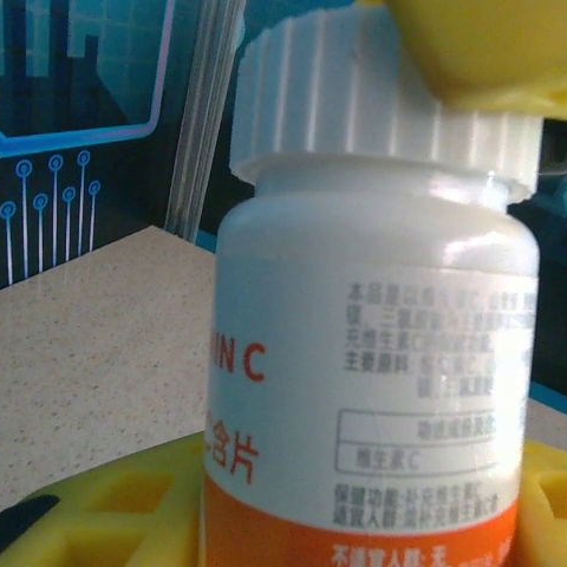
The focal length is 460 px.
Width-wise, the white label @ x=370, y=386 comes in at 3 cm.
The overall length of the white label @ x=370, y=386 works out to 4 cm.
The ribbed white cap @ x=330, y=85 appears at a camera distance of 5 cm.
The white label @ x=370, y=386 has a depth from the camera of 5 cm.
